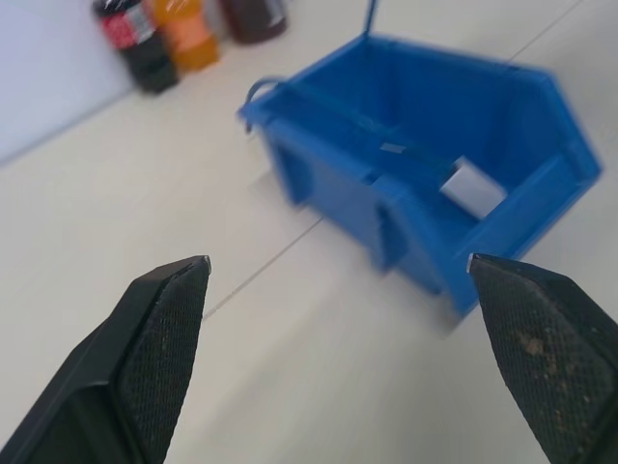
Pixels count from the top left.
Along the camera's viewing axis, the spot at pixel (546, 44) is 0.399 m out.
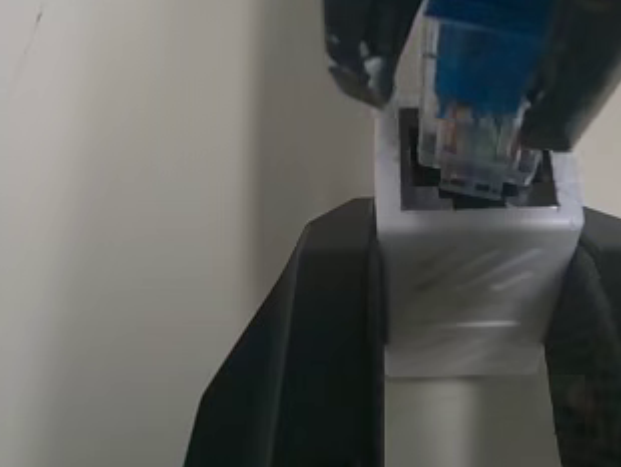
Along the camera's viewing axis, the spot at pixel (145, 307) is 0.117 m out.
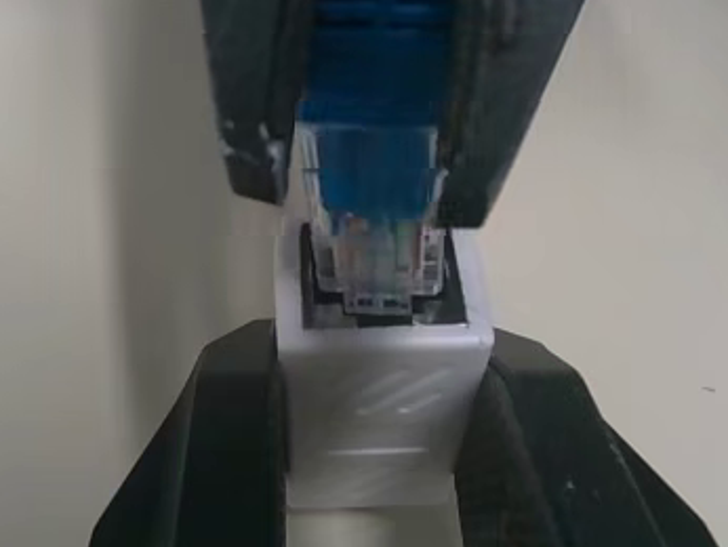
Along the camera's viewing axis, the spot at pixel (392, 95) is 0.066 m out.
